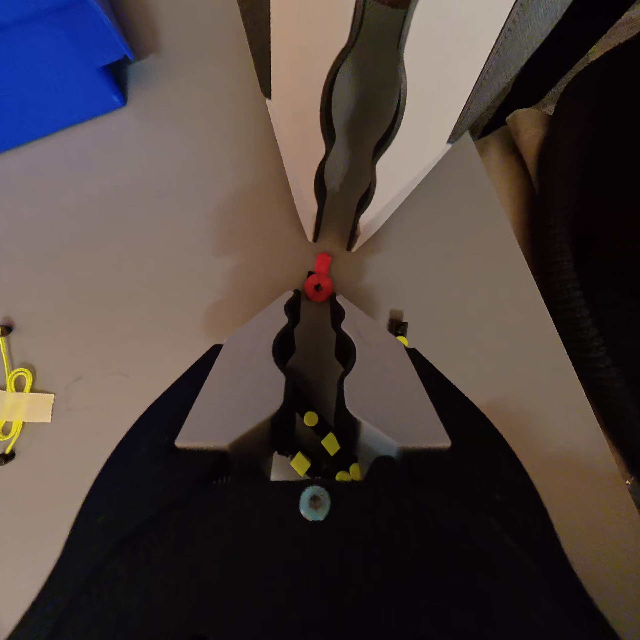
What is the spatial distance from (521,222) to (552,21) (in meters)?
0.152

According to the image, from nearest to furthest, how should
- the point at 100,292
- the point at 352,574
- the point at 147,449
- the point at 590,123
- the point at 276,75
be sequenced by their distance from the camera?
the point at 352,574
the point at 147,449
the point at 276,75
the point at 100,292
the point at 590,123

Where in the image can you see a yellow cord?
[12,384]

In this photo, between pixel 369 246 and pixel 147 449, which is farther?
pixel 369 246

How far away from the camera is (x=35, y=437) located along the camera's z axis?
14.5cm

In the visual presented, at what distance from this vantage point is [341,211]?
15.7 centimetres

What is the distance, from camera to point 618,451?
0.586 ft

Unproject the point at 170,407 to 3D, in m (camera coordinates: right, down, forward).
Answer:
(-0.040, 0.024, 0.073)

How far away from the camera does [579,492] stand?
0.162m

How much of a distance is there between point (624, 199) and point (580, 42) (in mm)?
200

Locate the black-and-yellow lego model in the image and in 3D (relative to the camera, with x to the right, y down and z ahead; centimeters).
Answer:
(321, 438), at (0.1, 6.6, 14.9)

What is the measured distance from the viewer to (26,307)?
146 millimetres

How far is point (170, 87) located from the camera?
0.153 metres

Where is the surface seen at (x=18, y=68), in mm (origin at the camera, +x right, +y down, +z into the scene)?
(-128, -106, 114)

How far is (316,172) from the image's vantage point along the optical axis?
0.365 feet

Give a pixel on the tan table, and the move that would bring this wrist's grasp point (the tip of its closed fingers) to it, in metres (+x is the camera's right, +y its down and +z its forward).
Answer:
[137, 224], offset (-0.102, -0.039, -0.002)

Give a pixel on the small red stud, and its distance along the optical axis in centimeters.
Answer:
(323, 262), 15.0 centimeters

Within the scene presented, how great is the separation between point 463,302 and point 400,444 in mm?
124

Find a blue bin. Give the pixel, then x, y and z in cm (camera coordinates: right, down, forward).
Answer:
(52, 69), at (-11.9, -11.1, 11.9)

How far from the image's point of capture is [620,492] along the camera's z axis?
0.163 meters

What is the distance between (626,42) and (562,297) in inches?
7.42
